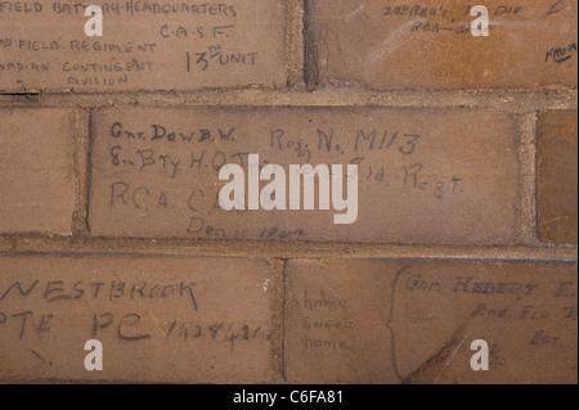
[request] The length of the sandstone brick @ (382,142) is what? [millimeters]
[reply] About 218 mm, I think.
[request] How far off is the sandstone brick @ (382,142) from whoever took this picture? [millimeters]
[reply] The depth is 342 mm.
